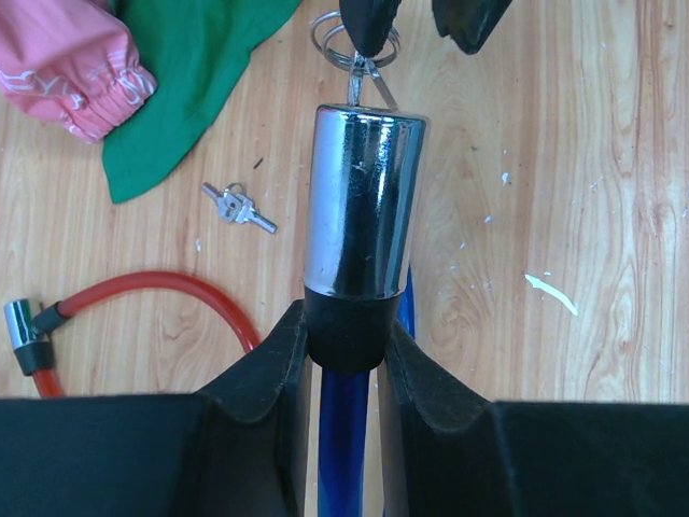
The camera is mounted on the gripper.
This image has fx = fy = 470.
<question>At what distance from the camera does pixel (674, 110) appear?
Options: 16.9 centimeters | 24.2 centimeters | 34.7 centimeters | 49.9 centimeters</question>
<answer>24.2 centimeters</answer>
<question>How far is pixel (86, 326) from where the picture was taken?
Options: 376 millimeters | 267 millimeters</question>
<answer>376 millimeters</answer>
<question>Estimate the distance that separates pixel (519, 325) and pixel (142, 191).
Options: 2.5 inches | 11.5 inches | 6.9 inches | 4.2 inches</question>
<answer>11.5 inches</answer>
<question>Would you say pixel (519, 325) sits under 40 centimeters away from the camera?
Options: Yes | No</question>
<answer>Yes</answer>
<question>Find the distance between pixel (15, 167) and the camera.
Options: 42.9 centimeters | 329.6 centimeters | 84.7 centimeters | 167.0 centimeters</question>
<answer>42.9 centimeters</answer>
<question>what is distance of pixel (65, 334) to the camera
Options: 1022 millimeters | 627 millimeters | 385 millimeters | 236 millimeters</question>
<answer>385 millimeters</answer>
